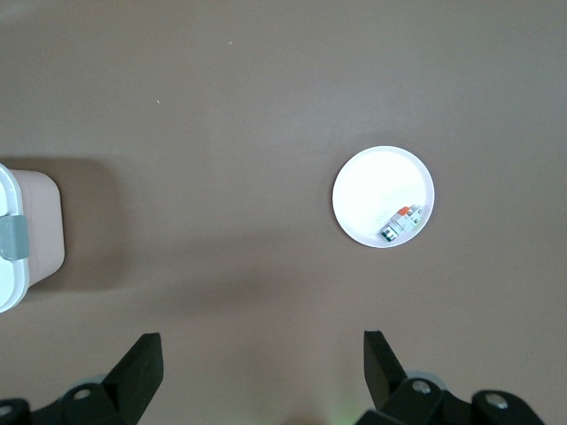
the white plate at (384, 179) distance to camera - 626 mm.
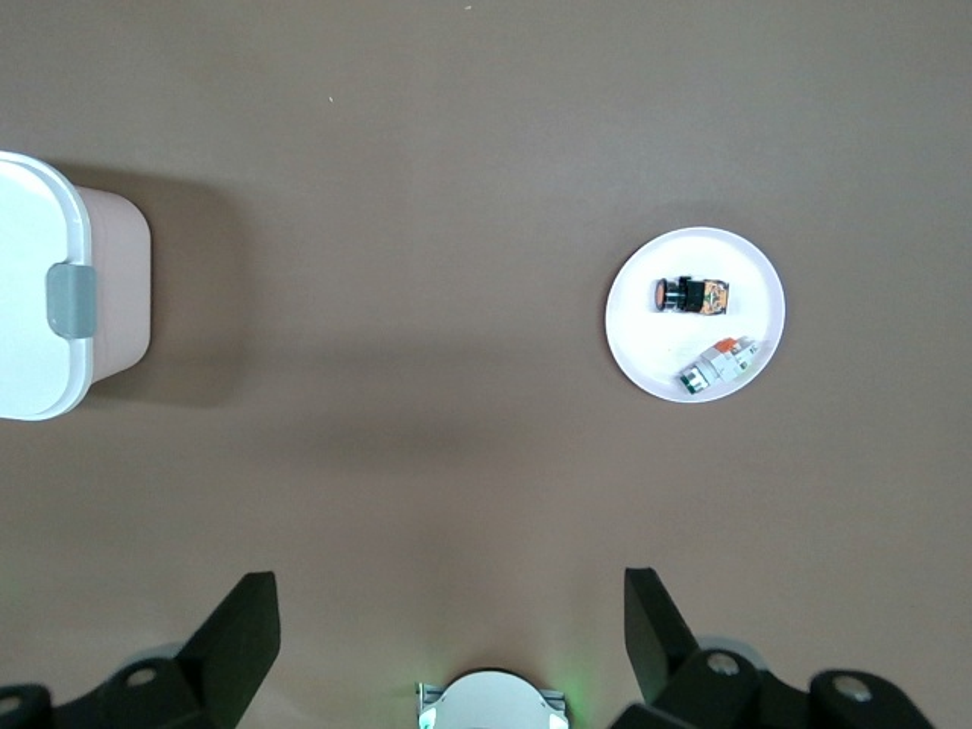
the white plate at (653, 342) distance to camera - 633 mm.
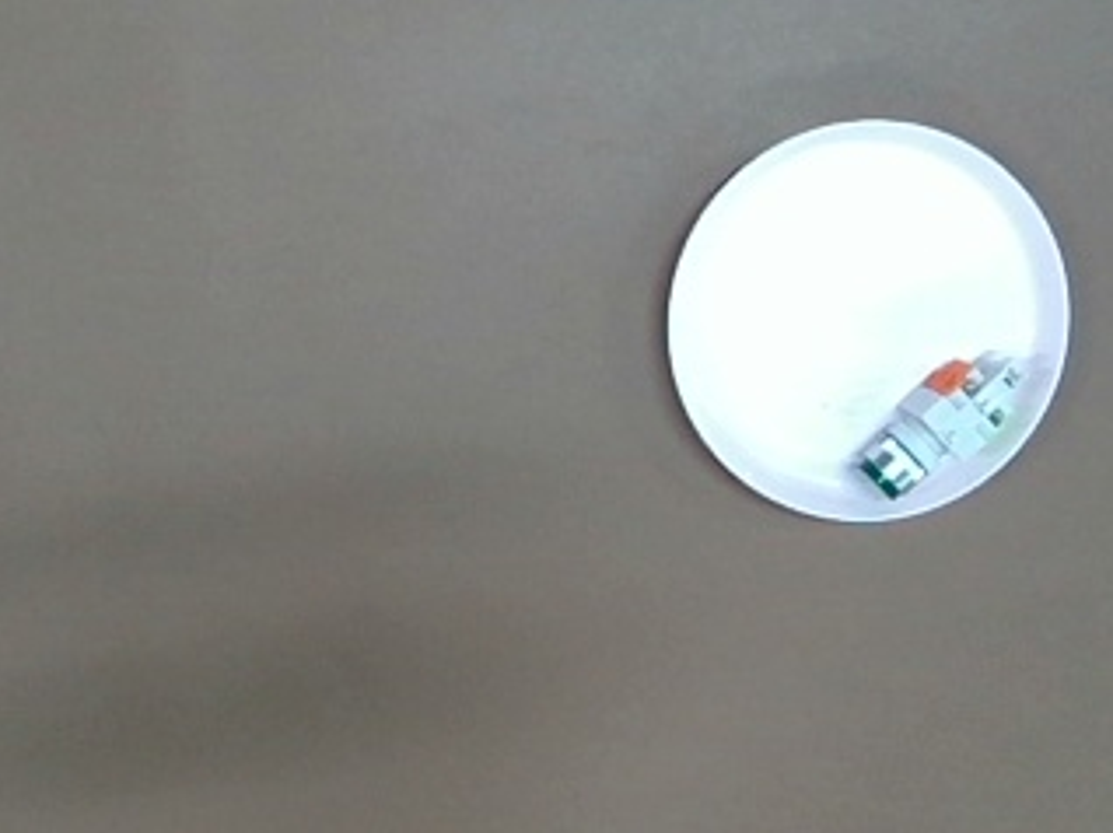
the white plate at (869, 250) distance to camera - 627 mm.
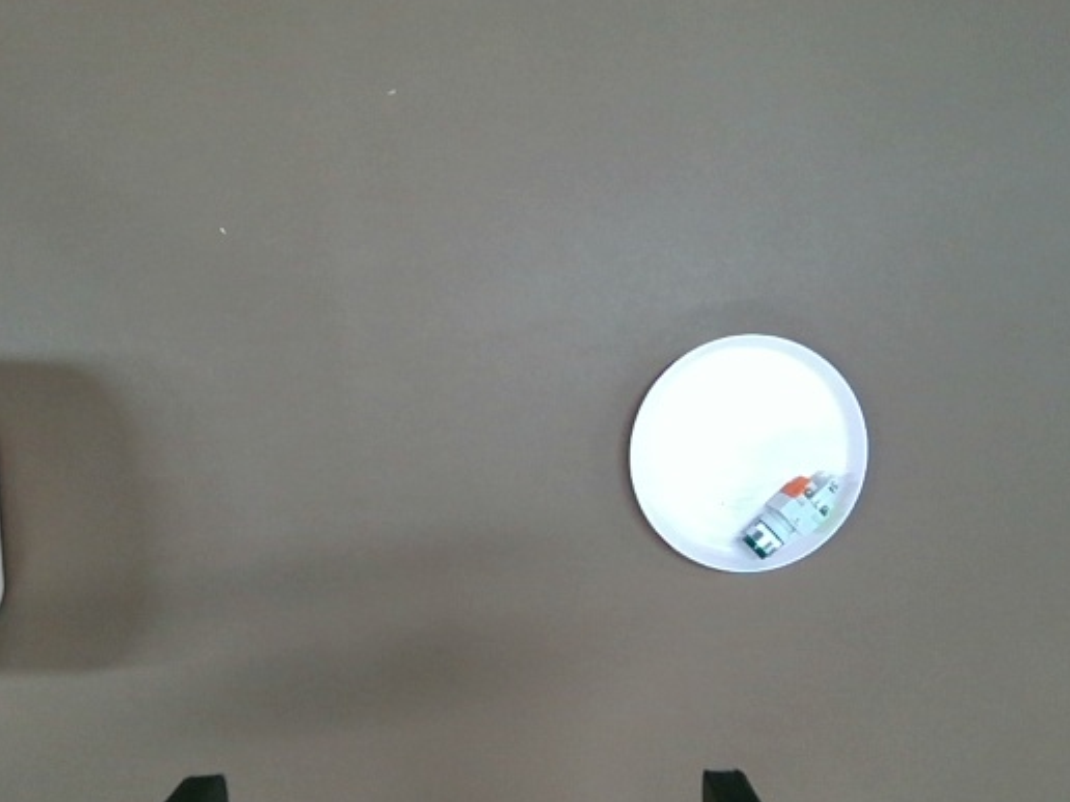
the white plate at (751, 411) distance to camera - 627 mm.
